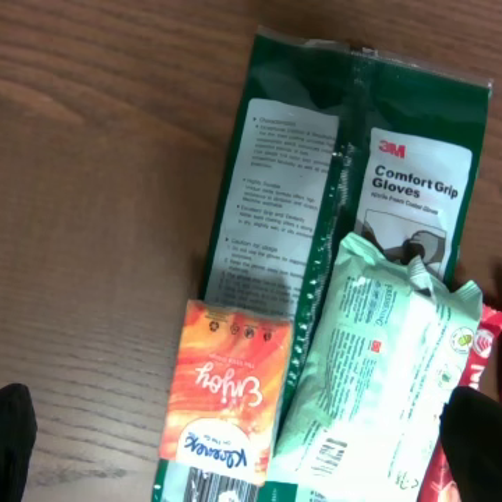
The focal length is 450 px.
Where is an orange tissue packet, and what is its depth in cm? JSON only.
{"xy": [226, 388], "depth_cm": 20.3}
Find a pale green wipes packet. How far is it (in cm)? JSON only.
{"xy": [396, 326], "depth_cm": 21.5}
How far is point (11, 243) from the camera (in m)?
0.25
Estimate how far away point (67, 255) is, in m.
0.25
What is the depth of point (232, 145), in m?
0.25
